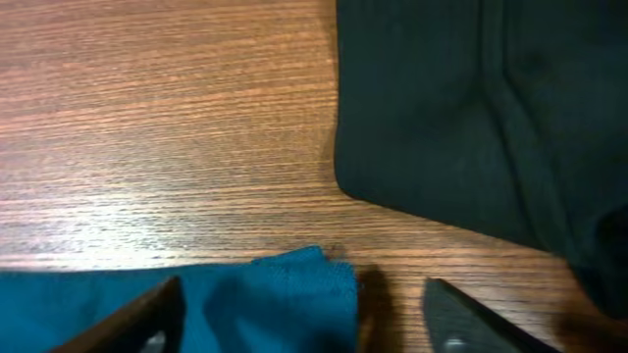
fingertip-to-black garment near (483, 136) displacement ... 52 millimeters to the right, 42 millimeters up and 20 millimeters forward
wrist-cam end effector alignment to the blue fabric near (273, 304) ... 12 millimeters to the left and 12 millimeters down
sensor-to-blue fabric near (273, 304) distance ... 107 millimeters
